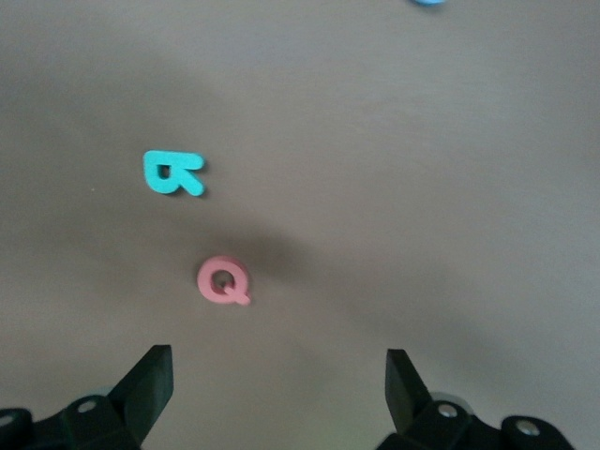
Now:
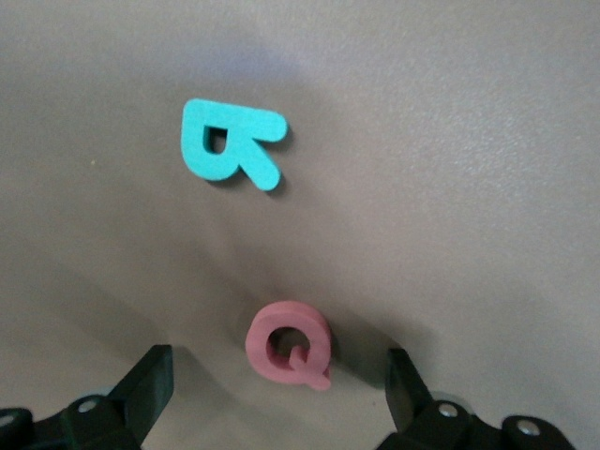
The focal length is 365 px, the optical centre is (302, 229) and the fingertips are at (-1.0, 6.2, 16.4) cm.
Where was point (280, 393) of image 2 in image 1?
[222, 308]
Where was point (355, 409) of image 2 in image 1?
[269, 313]
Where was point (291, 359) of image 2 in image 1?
[226, 288]
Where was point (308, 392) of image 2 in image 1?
[238, 306]
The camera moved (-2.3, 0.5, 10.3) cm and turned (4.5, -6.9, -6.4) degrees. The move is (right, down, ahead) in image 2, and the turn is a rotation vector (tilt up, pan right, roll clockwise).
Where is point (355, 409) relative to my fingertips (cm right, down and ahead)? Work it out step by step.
Match in image 1: (269, 313)
Lens distortion: small
Corrected for the turn = (269, 313) rotated by (-4.5, 6.9, 6.4) degrees = (302, 341)
Parallax in y = 341 - 409 = -68 px
Pixels from centre = 341 - 229 = 112 px
Depth = (focal length · move down - pixels from centre · move ahead) / parallax = (365 · 0.5 - 112 · 10.3) / (-68) = (182.5 - 1153.6) / (-68) = -971.1 / (-68) = 14.3 cm
Right of the camera = (x - centre x) · depth / focal length = (355 - 302) · 14.3 / 365 = 2.1 cm
Down from the camera = (y - centre y) · depth / focal length = (409 - 229) · 14.3 / 365 = 7.1 cm
From the fingertips = (right, down, depth) - fingertips = (2.1, 7.1, 14.3) - (-1.0, 6.2, 16.4) = (3.1, 0.9, -2.1) cm
Between the fingers? maybe
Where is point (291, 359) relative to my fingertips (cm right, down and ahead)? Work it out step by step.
Match in image 1: (226, 288)
Lens distortion: small
Corrected for the turn = (226, 288) rotated by (-4.5, 6.9, 6.4) degrees = (262, 310)
Parallax in y = 310 - 359 = -49 px
Pixels from centre = 310 - 229 = 81 px
Depth = (focal length · move down - pixels from centre · move ahead) / parallax = (365 · 0.5 - 81 · 10.3) / (-49) = (182.5 - 834.3) / (-49) = -651.8 / (-49) = 13.3 cm
Right of the camera = (x - centre x) · depth / focal length = (291 - 302) · 13.3 / 365 = -0.4 cm
Down from the camera = (y - centre y) · depth / focal length = (359 - 229) · 13.3 / 365 = 4.7 cm
From the fingertips = (right, down, depth) - fingertips = (-0.4, 4.7, 13.3) - (-1.0, 6.2, 16.4) = (0.6, -1.5, -3.1) cm
Between the fingers? maybe
